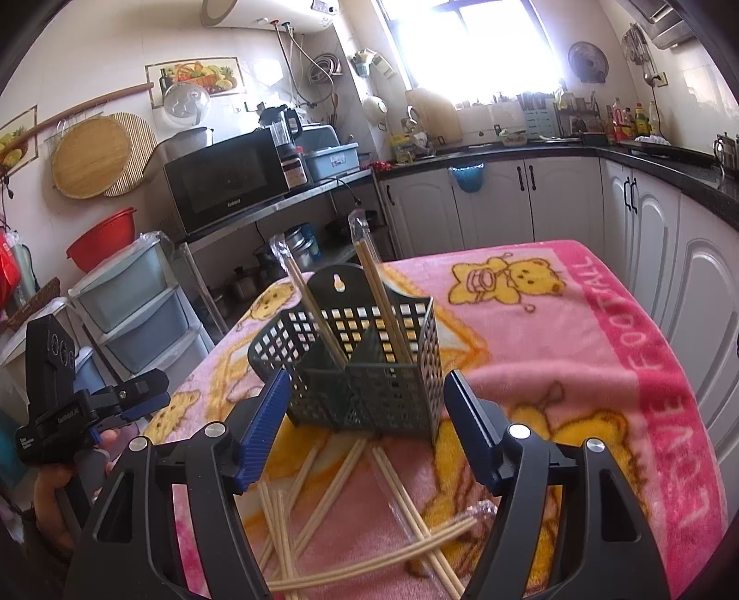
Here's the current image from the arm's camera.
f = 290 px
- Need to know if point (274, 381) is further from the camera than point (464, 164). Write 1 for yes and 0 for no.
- 0
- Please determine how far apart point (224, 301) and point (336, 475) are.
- 1.03 m.
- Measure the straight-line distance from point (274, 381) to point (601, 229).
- 1.58 m.
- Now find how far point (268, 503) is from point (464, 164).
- 1.50 m.
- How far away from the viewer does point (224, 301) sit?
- 1.08 m.
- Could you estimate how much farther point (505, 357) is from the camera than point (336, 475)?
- 0.07 m.
